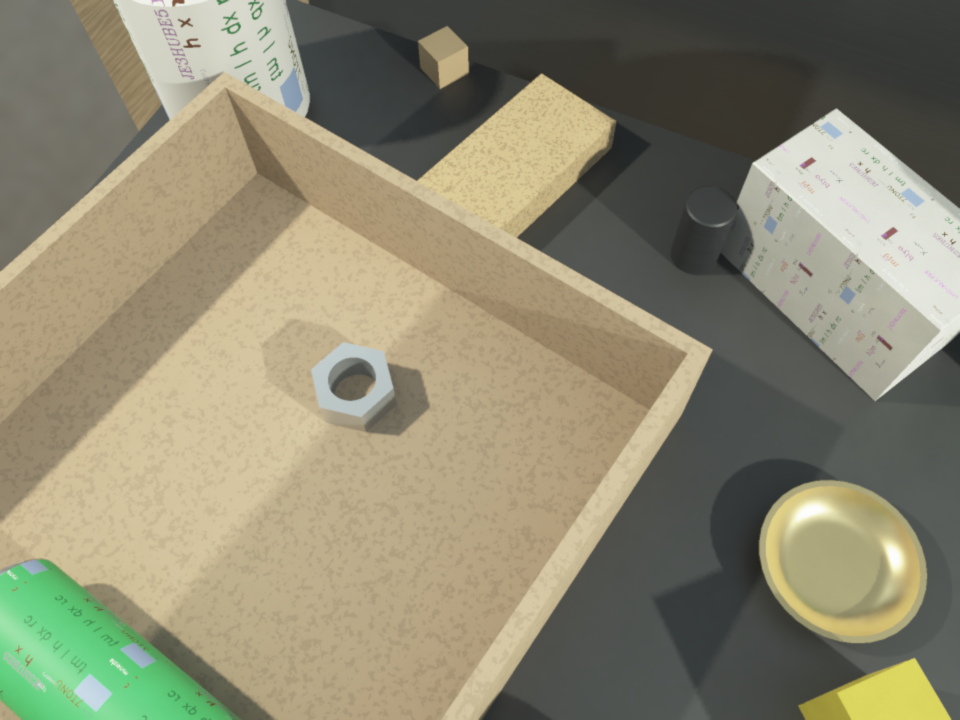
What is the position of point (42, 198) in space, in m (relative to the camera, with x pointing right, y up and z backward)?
(-0.413, 0.152, -0.825)

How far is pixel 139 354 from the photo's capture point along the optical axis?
480 millimetres

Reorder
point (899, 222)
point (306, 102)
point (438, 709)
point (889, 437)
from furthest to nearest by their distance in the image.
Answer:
point (306, 102) → point (889, 437) → point (899, 222) → point (438, 709)

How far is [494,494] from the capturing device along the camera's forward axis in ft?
1.447

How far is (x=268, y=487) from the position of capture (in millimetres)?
445

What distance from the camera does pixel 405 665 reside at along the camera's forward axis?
1.327ft

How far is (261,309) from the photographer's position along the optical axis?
1.615 ft

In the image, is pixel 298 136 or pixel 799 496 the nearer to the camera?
pixel 799 496

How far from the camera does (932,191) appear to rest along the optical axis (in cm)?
43.0

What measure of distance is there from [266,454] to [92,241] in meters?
0.141

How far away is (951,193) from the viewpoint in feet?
1.867

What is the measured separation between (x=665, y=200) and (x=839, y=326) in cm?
13.1

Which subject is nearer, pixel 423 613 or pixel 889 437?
pixel 423 613

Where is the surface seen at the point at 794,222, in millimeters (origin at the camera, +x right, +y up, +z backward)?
(158, 69, -438)

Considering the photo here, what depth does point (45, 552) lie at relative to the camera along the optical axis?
0.431 metres

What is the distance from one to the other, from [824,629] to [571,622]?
114mm

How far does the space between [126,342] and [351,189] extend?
151mm
